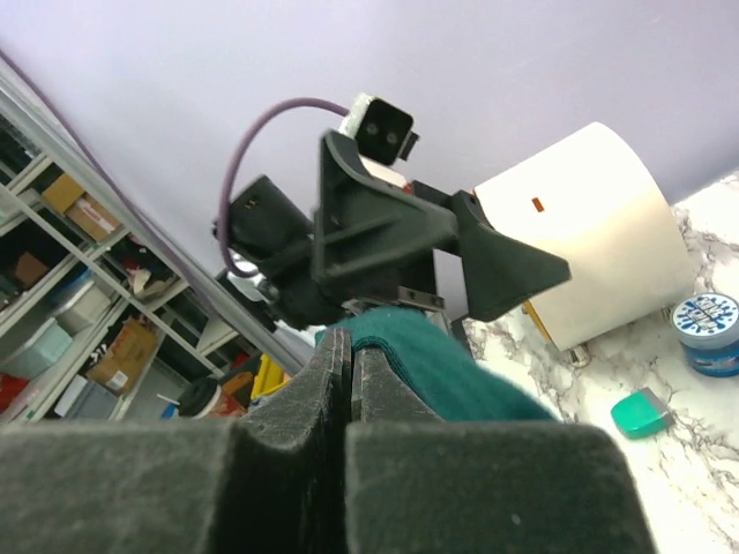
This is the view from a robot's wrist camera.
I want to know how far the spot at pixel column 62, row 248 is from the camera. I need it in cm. The depth is 238.8 cm.
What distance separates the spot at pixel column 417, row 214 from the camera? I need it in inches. The depth is 8.5 in.
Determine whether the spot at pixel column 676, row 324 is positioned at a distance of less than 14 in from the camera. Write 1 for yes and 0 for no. 0
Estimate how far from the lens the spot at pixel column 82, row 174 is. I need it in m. Close to 0.667 m.
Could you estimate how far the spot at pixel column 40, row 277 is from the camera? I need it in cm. Somewhere near 230.1 cm.
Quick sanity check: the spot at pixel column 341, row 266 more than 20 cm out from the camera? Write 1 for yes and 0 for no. 1
